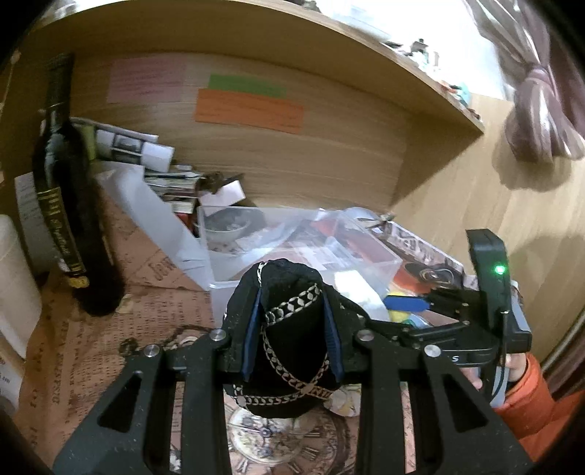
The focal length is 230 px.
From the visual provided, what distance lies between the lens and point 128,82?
0.235 m

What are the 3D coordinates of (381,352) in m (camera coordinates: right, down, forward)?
(0.031, 0.040, 0.066)

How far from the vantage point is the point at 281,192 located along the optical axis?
46.6 cm

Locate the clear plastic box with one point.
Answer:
(278,219)

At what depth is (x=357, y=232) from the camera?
37.1 centimetres

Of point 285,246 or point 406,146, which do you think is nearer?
point 285,246

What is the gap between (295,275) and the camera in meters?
0.109

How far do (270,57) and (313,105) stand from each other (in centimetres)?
13.6

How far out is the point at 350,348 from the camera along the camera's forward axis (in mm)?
72

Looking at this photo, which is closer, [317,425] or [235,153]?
[317,425]

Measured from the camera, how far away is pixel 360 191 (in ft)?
1.779

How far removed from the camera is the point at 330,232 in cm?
43.2

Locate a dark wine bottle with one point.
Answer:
(70, 190)

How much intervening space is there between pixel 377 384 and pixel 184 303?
0.804 feet

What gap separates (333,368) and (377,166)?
542 millimetres

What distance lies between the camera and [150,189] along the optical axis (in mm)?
240

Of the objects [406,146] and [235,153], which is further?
[406,146]

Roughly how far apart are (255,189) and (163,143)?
20.3cm

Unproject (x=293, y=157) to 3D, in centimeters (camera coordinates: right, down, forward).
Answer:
(0.2, -15.9, 43.6)
